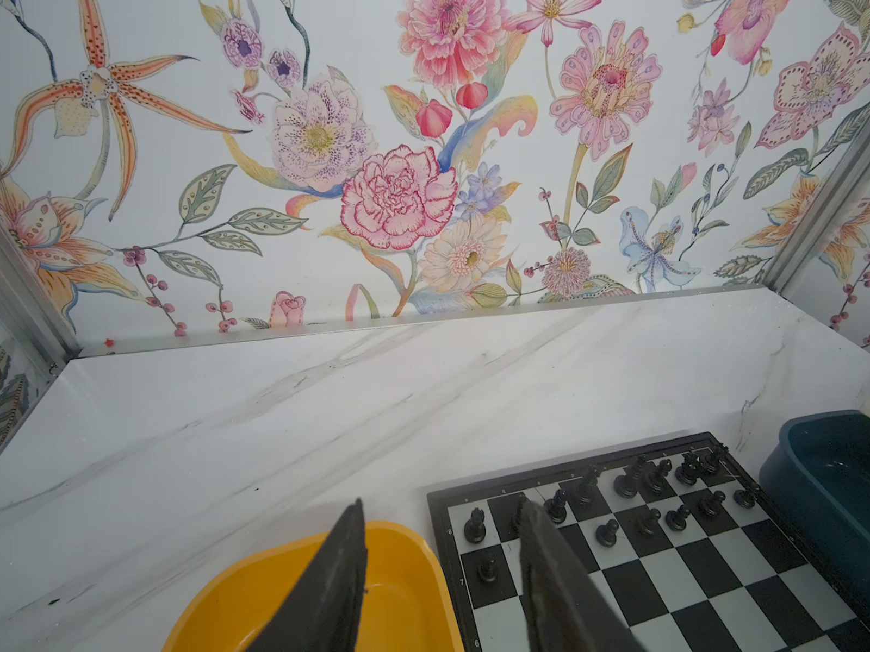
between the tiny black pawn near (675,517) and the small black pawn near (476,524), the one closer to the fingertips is the small black pawn.
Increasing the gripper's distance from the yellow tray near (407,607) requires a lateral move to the right.
